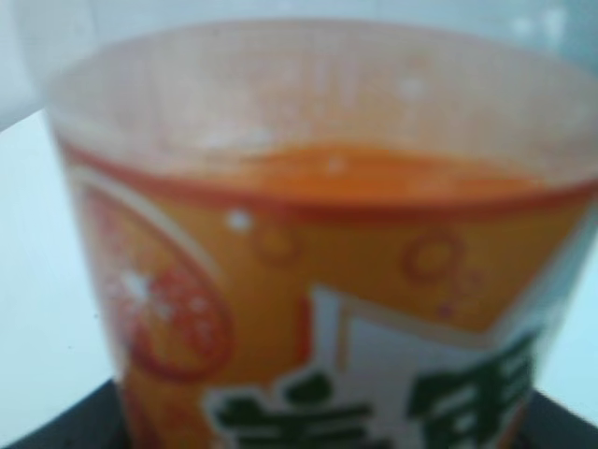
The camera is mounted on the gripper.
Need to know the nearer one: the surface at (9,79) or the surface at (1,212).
surface at (1,212)
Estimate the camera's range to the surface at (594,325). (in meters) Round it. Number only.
0.22
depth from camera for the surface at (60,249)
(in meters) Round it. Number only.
0.28
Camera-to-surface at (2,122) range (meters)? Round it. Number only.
0.49
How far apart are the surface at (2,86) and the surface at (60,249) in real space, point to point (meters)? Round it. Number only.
0.30
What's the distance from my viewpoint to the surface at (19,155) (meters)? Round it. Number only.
0.40
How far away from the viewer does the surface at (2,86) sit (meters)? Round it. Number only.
0.48
